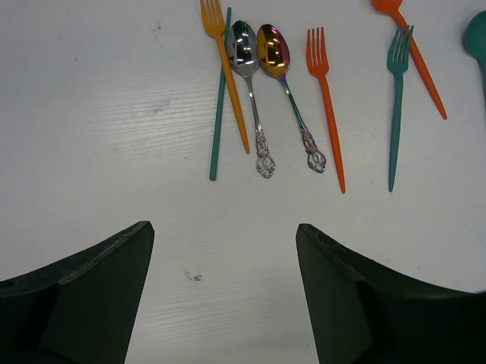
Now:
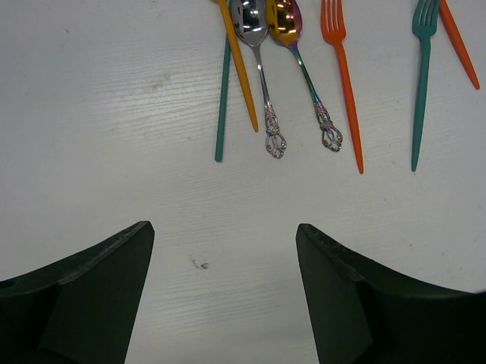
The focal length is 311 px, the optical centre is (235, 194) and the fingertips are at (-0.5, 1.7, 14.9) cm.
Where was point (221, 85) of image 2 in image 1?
[216, 111]
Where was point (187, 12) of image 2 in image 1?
[186, 45]
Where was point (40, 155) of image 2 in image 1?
[43, 170]
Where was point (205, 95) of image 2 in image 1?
[202, 119]
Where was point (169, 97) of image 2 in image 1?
[168, 121]
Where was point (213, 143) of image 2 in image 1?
[208, 163]
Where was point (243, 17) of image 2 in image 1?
[237, 52]
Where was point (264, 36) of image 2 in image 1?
[256, 68]
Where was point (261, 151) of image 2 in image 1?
[252, 171]
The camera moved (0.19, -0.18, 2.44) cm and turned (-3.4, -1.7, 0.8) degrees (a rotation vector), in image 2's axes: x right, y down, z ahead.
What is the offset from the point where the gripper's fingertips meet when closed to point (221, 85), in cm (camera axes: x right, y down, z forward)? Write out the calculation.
Match in image 1: (216, 111)
Lens distortion: small
Without the rotation = (216, 111) rotated by (3.4, 1.7, -0.8) degrees = (224, 91)
Parallax in y = 91 - 85 = 6 px, too small to triangulate
Depth ~ 30.2 cm
Right of the camera = (x - centre x) * depth / focal length = (221 - 235) * 30.2 / 311 = -1.4 cm
Down from the camera = (y - centre y) * depth / focal length = (85 - 194) * 30.2 / 311 = -10.6 cm
From the fingertips = (right, down, depth) - fingertips = (-1.4, -10.6, 30.2) - (-0.5, 1.7, 14.9) = (-0.9, -12.3, 15.3) cm
If I closed now, would that point be between the fingertips? no
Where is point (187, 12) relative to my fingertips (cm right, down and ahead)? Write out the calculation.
Match in image 1: (186, 45)
Lens distortion: small, but the shift is too small to rely on once the turn is undone
Depth ~ 29.7 cm
Right of the camera ~ -4.7 cm
Down from the camera ~ -17.6 cm
From the fingertips = (right, down, depth) - fingertips = (-4.7, -17.6, 29.7) - (-0.5, 1.7, 14.9) = (-4.2, -19.3, 14.8) cm
If I closed now, would that point be between the fingertips? no
